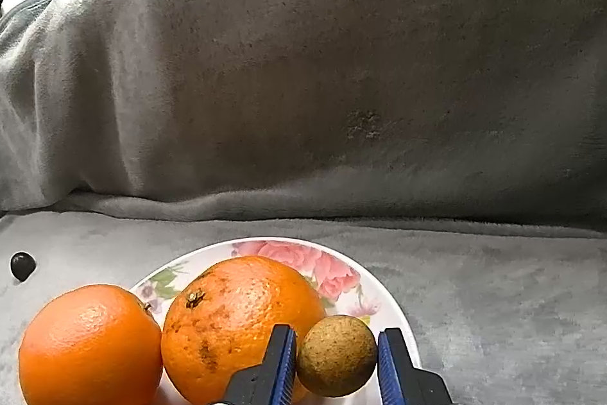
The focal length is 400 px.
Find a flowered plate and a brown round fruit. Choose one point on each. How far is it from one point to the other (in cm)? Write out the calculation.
Flowered plate: at (380, 307), depth ~ 16.5 cm
Brown round fruit: at (337, 356), depth ~ 11.5 cm
Difference across the image ~ 2.0 cm
Depth difference = 16.5 - 11.5 = 5.0 cm
Distance = sqrt(difference across the image**2 + depth difference**2) = sqrt(2.0**2 + 5.0**2) = 5.4 cm
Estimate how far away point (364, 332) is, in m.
0.12
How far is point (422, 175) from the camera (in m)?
0.22
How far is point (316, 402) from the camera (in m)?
0.16
